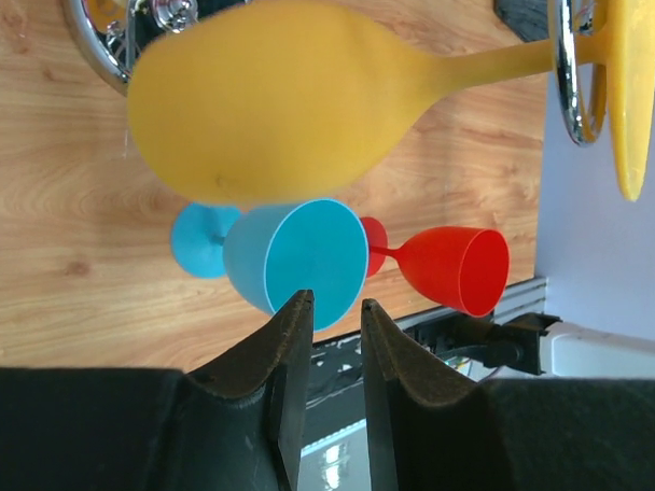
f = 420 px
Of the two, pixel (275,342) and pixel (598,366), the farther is pixel (598,366).
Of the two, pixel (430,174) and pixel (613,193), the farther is pixel (613,193).
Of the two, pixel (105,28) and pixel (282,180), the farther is pixel (105,28).
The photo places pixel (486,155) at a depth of 65.5 cm.
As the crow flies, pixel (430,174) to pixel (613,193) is 40.2 cm.
